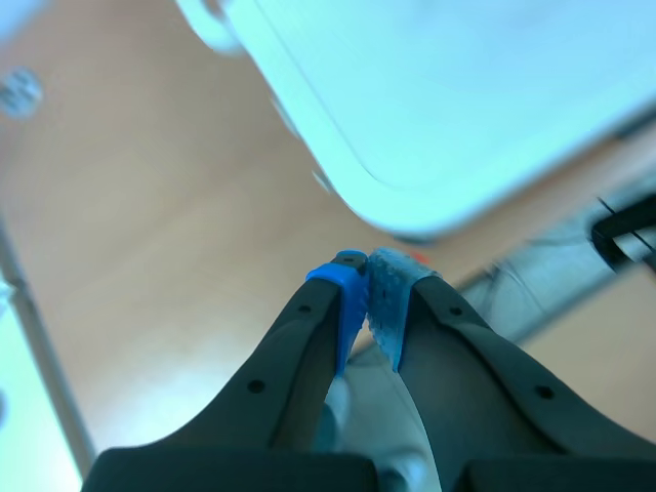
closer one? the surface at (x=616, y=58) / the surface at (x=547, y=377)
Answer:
surface at (x=547, y=377)
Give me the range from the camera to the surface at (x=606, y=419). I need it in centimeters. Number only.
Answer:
6
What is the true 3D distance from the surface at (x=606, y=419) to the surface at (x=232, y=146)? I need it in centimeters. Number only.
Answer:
53
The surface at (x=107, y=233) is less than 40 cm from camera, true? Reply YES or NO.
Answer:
NO
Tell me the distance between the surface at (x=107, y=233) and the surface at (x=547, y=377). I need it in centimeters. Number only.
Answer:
60
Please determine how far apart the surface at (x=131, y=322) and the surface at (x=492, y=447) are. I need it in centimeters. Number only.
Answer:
55
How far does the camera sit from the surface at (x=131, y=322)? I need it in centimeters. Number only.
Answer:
53
